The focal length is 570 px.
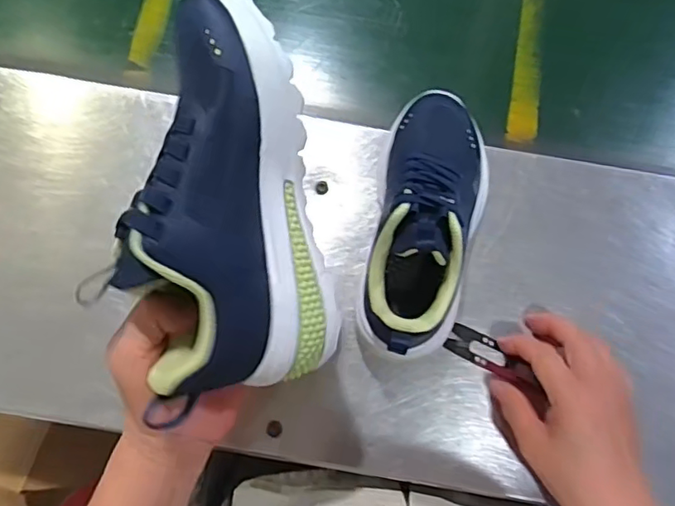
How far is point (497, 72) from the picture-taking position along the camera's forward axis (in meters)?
0.504

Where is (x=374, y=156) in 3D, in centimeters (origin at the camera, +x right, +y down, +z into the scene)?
(3.1, -8.0, 45.8)

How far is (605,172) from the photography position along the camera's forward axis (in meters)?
0.448

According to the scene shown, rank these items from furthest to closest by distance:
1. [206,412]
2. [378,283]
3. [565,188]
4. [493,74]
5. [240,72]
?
[493,74], [565,188], [378,283], [206,412], [240,72]

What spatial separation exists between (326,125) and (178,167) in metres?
0.217

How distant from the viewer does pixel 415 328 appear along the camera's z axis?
13.63 inches

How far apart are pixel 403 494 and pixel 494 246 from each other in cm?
20.2

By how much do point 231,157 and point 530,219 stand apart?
0.925ft

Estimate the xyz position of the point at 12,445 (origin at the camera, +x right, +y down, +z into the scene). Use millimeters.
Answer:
(-294, 172, 534)

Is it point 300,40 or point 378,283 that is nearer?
point 378,283

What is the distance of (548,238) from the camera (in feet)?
1.521

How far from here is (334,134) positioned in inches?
18.13

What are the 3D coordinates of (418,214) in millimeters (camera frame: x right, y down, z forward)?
(52, -26, 361)

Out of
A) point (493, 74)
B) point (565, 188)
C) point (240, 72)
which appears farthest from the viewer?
point (493, 74)

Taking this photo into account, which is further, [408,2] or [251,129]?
[408,2]

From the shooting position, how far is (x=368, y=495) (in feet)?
1.416

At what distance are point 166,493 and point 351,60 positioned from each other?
0.370 m

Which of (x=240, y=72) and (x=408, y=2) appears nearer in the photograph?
(x=240, y=72)

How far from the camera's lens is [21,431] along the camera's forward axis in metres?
0.536

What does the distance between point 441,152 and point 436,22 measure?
0.178m

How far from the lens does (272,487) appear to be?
0.457 m

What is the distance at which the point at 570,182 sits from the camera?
45.1cm

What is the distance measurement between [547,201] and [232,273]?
293 millimetres
